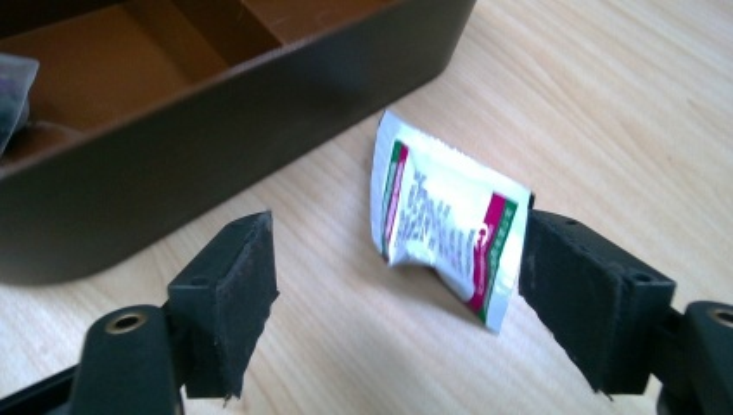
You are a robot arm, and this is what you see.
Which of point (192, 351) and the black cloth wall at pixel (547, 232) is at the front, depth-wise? I can't answer that: there isn't a black cloth wall in the photo.
Work out which of the sachet and point (436, 113) is closer to the camera. the sachet
Give me the range from the camera to the box wall at pixel (225, 139). Answer in mm. 123 mm
